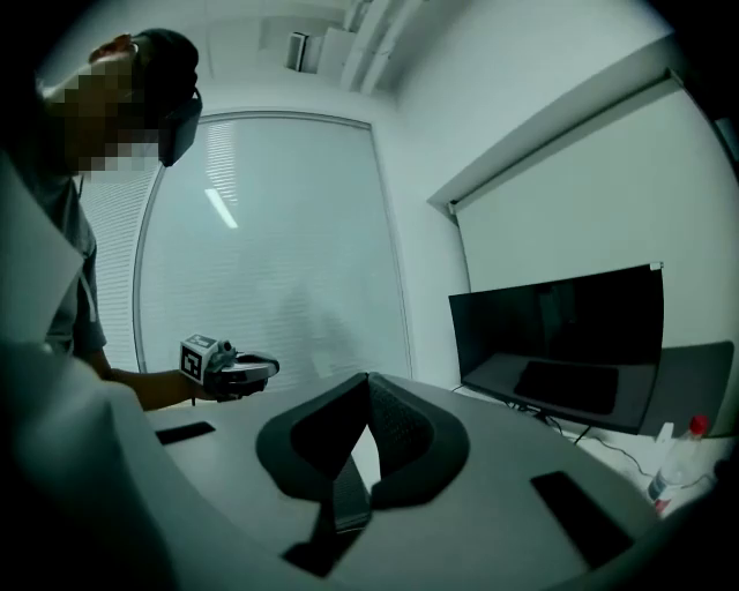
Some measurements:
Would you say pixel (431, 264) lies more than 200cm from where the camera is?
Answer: no
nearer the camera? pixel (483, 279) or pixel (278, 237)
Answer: From the camera's viewpoint, the closer of pixel (483, 279) and pixel (278, 237) is pixel (278, 237).
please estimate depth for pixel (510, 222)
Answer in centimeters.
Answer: The camera sees pixel (510, 222) at a depth of 65.4cm.
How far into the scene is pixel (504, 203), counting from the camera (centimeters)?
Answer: In camera coordinates, pixel (504, 203) has a depth of 66.7cm.
